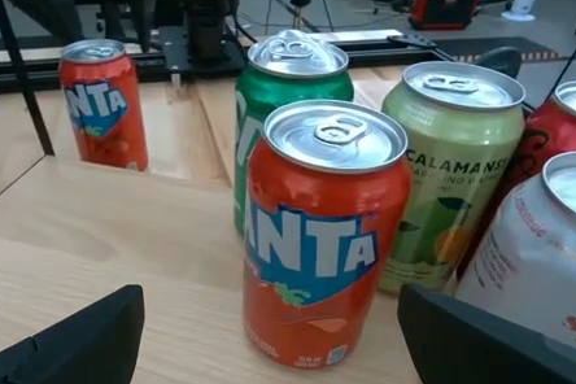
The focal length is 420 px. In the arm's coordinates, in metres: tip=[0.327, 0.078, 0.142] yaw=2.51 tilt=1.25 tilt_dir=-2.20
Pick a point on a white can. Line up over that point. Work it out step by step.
White can: pixel (570, 256)
Going straight down, the gripper lands: below the picture
Gap right in the picture ≈ 0.090 m
Gap up in the picture ≈ 0.020 m
Picture right, in the arm's axes = (cos(yaw), sin(yaw)) = (cos(2.51), sin(2.51)) = (-0.807, 0.590)
Picture up, in the arm's axes = (-sin(yaw), cos(yaw)) = (-0.590, -0.807)
Move = gap right × picture right + gap up × picture up = 0.090 × (-0.807, 0.590) + 0.020 × (-0.590, -0.807) = (-0.084, 0.037) m
Target = tip + move = (0.327, 0.078) + (-0.084, 0.037) = (0.243, 0.115) m
Distance to move = √((-0.084)² + 0.037²) = 0.092 m
Lined up before the move (within 0.02 m)? 0.092 ≥ 0.02, so no
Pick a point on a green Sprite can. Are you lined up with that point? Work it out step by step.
Green Sprite can: pixel (282, 87)
Going straight down, the gripper lands: below the picture
Gap right in the picture ≈ 0.012 m
Gap up in the picture ≈ 0.133 m
Picture right, in the arm's axes = (cos(yaw), sin(yaw)) = (cos(2.51), sin(2.51)) = (-0.807, 0.590)
Picture up, in the arm's axes = (-sin(yaw), cos(yaw)) = (-0.590, -0.807)
Move = gap right × picture right + gap up × picture up = 0.012 × (-0.807, 0.590) + 0.133 × (-0.590, -0.807) = (-0.088, -0.100) m
Target = tip + move = (0.327, 0.078) + (-0.088, -0.100) = (0.239, -0.022) m
Distance to move = √((-0.088)² + (-0.100)²) = 0.133 m
Lined up (within 0.02 m)? 0.133 ≥ 0.02, so no
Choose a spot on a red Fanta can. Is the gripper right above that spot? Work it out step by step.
Red Fanta can: pixel (324, 238)
Going straight down, the gripper lands: below the picture
Gap right in the picture ≈ 0.022 m
Gap up in the picture ≈ 0.047 m
Picture right, in the arm's axes = (cos(yaw), sin(yaw)) = (cos(2.51), sin(2.51)) = (-0.807, 0.590)
Picture up, in the arm's axes = (-sin(yaw), cos(yaw)) = (-0.590, -0.807)
Move = gap right × picture right + gap up × picture up = 0.022 × (-0.807, 0.590) + 0.047 × (-0.590, -0.807) = (-0.045, -0.025) m
Target = tip + move = (0.327, 0.078) + (-0.045, -0.025) = (0.282, 0.053) m
Distance to move = √((-0.045)² + (-0.025)²) = 0.051 m
Lined up (within 0.02 m)? 0.051 ≥ 0.02, so no
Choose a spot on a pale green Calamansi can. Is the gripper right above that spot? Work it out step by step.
Pale green Calamansi can: pixel (458, 166)
Going straight down, the gripper lands: below the picture
Gap right in the picture ≈ 0.085 m
Gap up in the picture ≈ 0.085 m
Picture right, in the arm's axes = (cos(yaw), sin(yaw)) = (cos(2.51), sin(2.51)) = (-0.807, 0.590)
Picture up, in the arm's axes = (-sin(yaw), cos(yaw)) = (-0.590, -0.807)
Move = gap right × picture right + gap up × picture up = 0.085 × (-0.807, 0.590) + 0.085 × (-0.590, -0.807) = (-0.119, -0.018) m
Target = tip + move = (0.327, 0.078) + (-0.119, -0.018) = (0.208, 0.060) m
Distance to move = √((-0.119)² + (-0.018)²) = 0.120 m
Lined up (within 0.02 m)? 0.120 ≥ 0.02, so no
